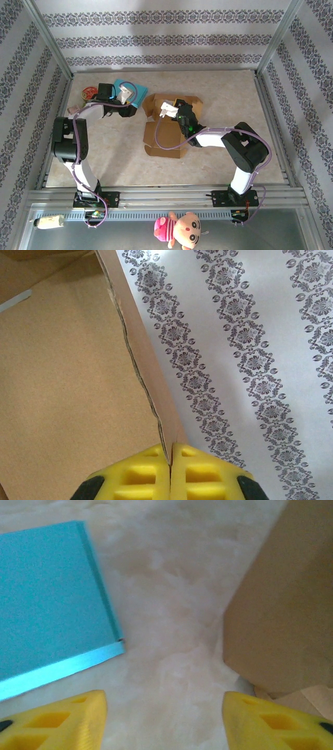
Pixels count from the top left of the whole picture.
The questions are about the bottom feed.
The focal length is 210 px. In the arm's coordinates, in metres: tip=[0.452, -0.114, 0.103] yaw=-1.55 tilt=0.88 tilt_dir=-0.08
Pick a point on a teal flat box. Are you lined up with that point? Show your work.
Teal flat box: pixel (47, 604)
Where the gripper would land, going straight down: (152, 708)
Gap right in the image ≈ -0.086 m
Gap up in the image ≈ 0.074 m
Image right, in the arm's axes = (cos(yaw), sin(yaw)) = (cos(-1.55), sin(-1.55)) = (0.021, -1.000)
Image up, in the arm's axes = (-sin(yaw), cos(yaw)) = (1.000, 0.021)
Move = gap right * image right + gap up * image up = -0.086 * (0.021, -1.000) + 0.074 * (1.000, 0.021) = (0.072, 0.088) m
Goal = tip + move = (0.452, -0.114) + (0.072, 0.088) = (0.524, -0.026) m
Length of the move = sqrt(0.072^2 + 0.088^2) = 0.114 m
Lined up (within 0.02 m)? 0.114 >= 0.02, so no
